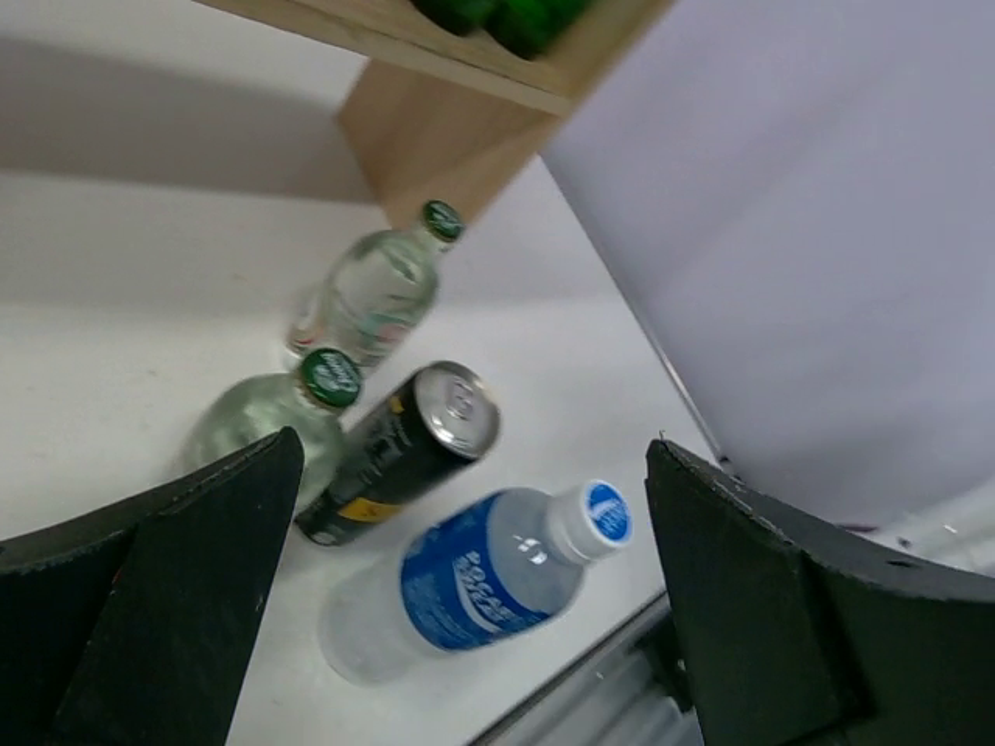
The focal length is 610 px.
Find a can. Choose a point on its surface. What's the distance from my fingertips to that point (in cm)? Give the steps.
Where the fingertips would meet: at (470, 449), depth ≈ 14.9 cm
Can: at (401, 448), depth ≈ 30.0 cm
Ahead = object depth − fingertip depth = 30.0 − 14.9 = 15.1 cm
Right of the fingertips ≈ -4.0 cm
Down from the fingertips ≈ 1.7 cm
Total distance = √(ahead² + right² + down²) = √(15.1² + (-4.0)² + 1.7²) = 15.7 cm
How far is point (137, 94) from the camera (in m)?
0.467
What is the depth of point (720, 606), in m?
0.101
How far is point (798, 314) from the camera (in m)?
0.755
